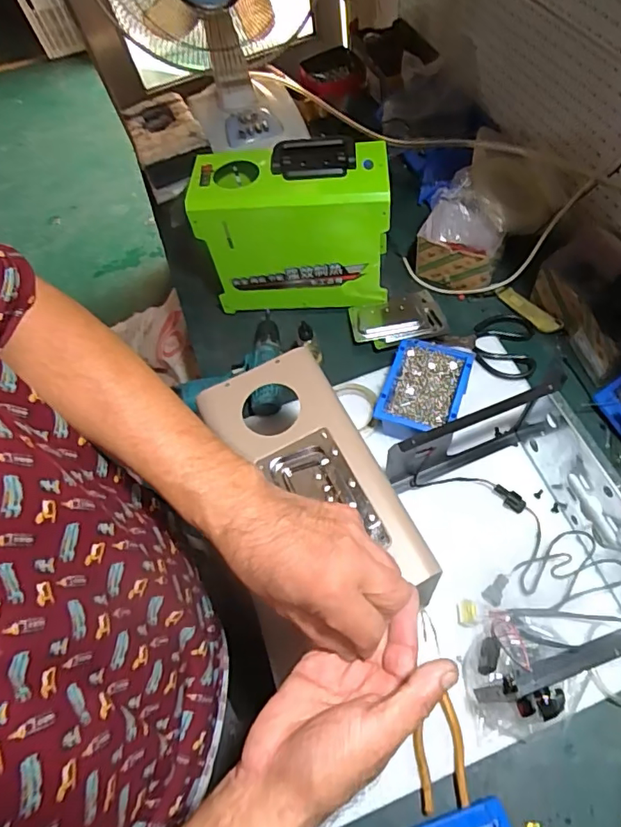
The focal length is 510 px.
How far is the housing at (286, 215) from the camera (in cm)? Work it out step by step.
Edge pixels: (186, 220), (390, 220)
True size ≈ 34.0 cm
Apparent size = 390 - 186 = 204 px
Distance = focal length × true size / apparent size = 510 × 34.0 / 204 = 85.0 cm
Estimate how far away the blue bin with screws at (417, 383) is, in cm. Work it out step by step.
Edge pixels: (434, 342), (401, 438)
True size ≈ 15.8 cm
Apparent size = √((434 - 401)² + (438 - 342)²) = 102 px
Distance = focal length × true size / apparent size = 510 × 15.8 / 102 = 79.0 cm
